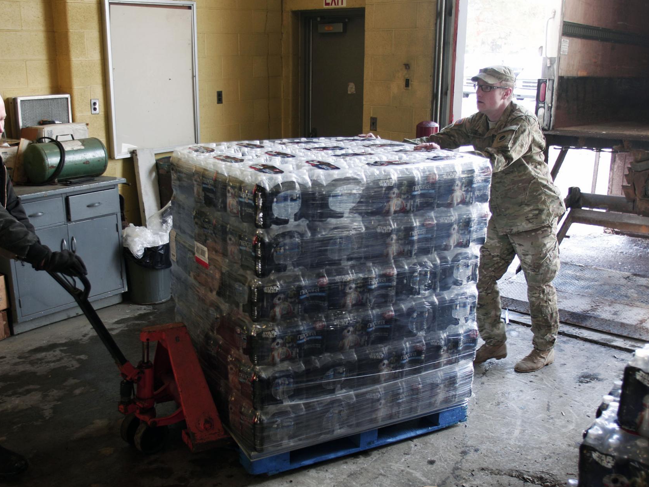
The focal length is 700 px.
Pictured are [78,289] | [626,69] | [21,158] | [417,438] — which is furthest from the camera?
[626,69]

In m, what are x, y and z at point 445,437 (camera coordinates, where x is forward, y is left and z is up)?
(4.27, -0.74, -1.19)

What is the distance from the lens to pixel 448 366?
4220 mm

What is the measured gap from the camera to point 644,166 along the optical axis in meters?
6.48

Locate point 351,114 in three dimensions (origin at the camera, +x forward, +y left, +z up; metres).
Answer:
(8.67, -0.33, 1.59)

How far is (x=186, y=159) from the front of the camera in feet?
13.9

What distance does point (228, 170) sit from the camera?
3.70 meters

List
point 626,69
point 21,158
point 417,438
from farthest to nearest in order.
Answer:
point 626,69
point 21,158
point 417,438

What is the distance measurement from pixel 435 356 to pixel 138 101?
4757 mm

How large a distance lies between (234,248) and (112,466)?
147 centimetres

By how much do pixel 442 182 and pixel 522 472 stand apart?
5.55 feet

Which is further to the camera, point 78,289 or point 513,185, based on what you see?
point 513,185

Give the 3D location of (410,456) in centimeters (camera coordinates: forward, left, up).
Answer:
(407, -50, -125)

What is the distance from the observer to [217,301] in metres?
3.95

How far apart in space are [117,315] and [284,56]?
4.23 metres

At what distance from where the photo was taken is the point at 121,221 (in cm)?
661

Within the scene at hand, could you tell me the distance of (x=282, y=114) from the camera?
9.12 metres

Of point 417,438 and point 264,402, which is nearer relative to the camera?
point 264,402

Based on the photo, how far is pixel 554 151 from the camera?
7554mm

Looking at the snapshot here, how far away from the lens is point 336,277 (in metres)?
3.72

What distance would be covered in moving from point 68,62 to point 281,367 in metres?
4.54

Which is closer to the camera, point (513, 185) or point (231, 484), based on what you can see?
point (231, 484)

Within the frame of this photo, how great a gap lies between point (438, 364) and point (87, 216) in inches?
142
